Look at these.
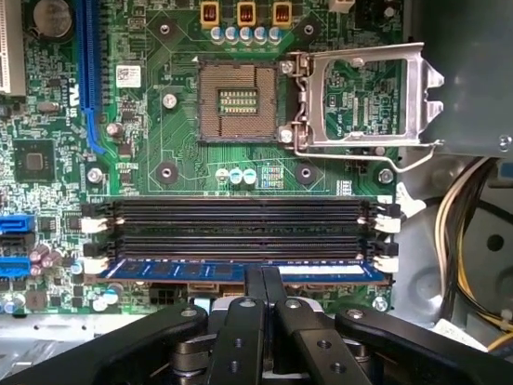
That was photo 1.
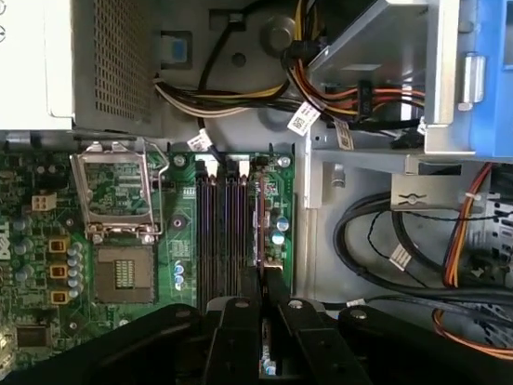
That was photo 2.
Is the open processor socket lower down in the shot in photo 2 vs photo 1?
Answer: Yes.
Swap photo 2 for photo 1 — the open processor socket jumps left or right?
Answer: Right.
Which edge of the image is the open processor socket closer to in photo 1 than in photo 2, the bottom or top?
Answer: Top.
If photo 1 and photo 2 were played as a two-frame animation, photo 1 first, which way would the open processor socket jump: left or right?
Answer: Left.
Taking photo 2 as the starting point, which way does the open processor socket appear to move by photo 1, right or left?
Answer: Right.
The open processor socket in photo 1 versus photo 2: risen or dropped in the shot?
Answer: Risen.
